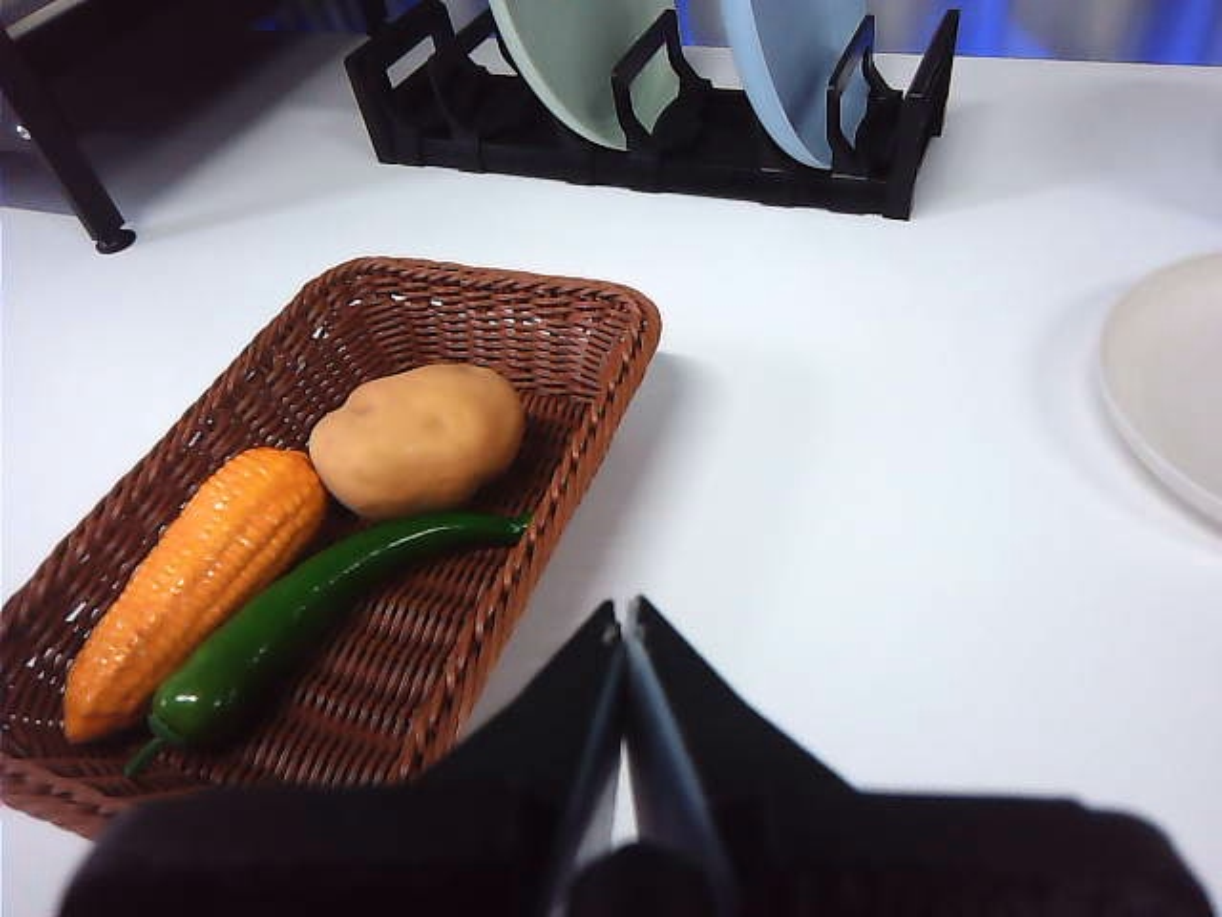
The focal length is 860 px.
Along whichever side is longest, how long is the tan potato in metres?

0.092

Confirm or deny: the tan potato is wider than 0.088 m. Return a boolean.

false

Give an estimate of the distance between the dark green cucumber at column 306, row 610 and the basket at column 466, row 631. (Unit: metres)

0.082

